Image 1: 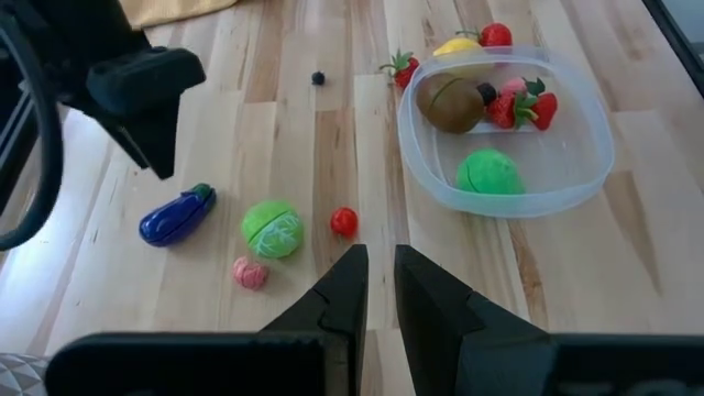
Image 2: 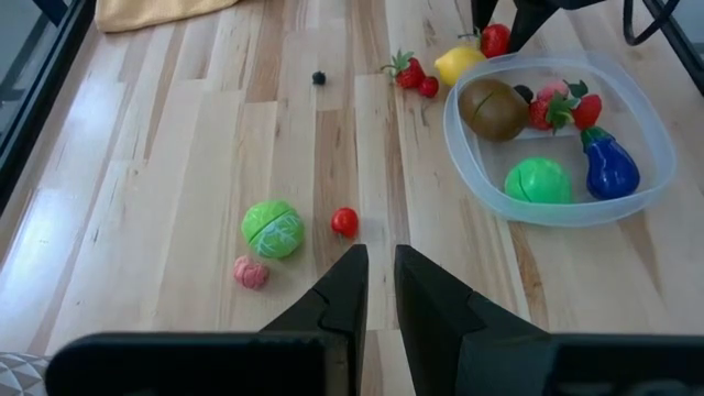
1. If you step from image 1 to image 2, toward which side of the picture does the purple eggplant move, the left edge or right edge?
right edge
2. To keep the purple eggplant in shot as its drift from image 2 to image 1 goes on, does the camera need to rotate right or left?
left
